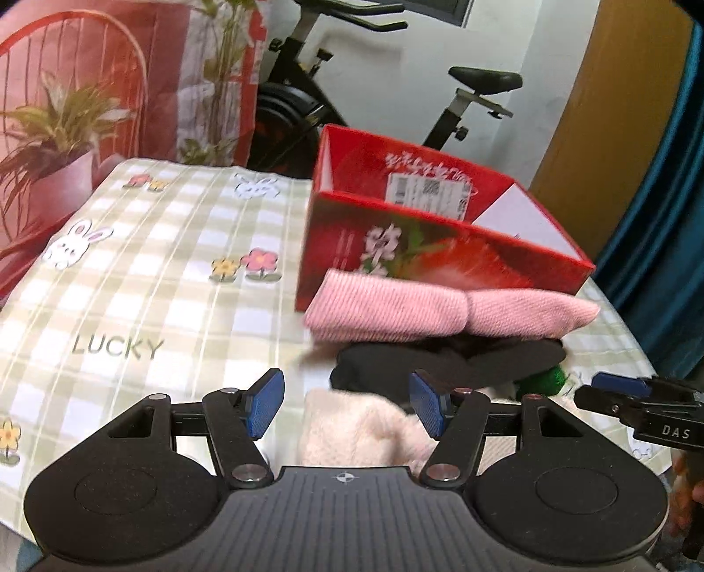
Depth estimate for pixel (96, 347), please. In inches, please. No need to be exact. Somewhere near 9 in.
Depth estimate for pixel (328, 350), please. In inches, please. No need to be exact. Somewhere near 12 in.
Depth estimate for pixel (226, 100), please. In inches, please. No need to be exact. Somewhere near 29 in.
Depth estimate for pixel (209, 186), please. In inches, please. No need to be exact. Somewhere near 18 in.
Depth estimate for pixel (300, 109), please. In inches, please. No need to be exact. Somewhere near 39 in.
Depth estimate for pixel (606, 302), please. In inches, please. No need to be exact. Somewhere near 20 in.
